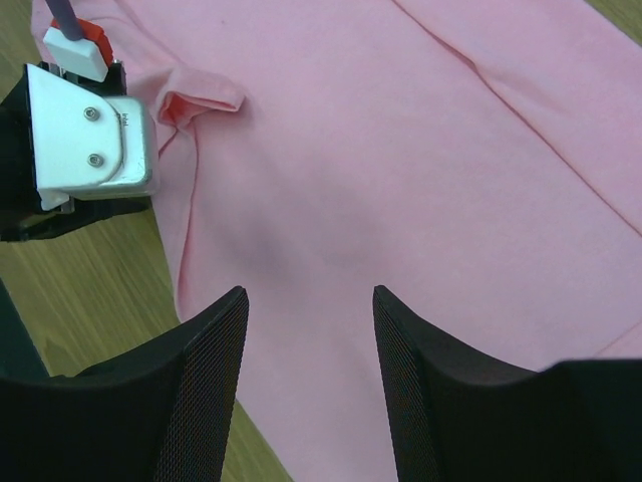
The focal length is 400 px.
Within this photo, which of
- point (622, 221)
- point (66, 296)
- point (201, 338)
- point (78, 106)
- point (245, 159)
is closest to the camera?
point (201, 338)

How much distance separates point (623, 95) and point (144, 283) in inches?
14.73

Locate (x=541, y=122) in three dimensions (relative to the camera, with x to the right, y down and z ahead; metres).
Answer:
(0.146, -0.082, 0.263)

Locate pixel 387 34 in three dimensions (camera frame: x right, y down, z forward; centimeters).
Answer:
(4.8, -15.5, 29.2)

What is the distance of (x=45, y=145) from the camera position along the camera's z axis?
6.57 inches

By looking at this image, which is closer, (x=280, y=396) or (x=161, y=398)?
(x=161, y=398)

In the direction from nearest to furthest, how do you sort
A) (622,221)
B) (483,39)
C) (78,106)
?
(78,106), (622,221), (483,39)

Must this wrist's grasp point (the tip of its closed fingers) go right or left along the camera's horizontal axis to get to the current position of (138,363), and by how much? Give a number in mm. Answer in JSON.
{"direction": "left", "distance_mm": 32}

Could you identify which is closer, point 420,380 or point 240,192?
point 420,380

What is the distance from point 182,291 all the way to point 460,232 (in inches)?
8.66

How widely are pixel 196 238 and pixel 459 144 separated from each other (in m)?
0.21

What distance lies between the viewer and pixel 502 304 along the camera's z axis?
264mm

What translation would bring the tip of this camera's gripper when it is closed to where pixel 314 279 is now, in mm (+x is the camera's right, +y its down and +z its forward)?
(-1, 7, 146)

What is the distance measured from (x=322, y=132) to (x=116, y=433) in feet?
0.88

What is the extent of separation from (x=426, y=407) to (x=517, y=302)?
0.22 metres

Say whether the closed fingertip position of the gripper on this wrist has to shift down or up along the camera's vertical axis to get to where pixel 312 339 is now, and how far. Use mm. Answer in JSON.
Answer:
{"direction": "down", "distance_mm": 51}

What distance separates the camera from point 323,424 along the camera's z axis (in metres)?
0.29

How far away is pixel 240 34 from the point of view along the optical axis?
0.32m

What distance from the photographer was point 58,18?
0.16 meters

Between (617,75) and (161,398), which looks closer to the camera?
(161,398)

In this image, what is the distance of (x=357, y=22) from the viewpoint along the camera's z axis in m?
0.30

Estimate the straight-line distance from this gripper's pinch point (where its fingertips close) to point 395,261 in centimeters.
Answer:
14.5

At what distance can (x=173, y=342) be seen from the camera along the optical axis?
0.09 m

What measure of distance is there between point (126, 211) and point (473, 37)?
28.1 cm

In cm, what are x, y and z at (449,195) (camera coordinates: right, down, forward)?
(8.8, -3.4, 27.6)

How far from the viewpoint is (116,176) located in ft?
0.57

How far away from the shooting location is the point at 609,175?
252 mm
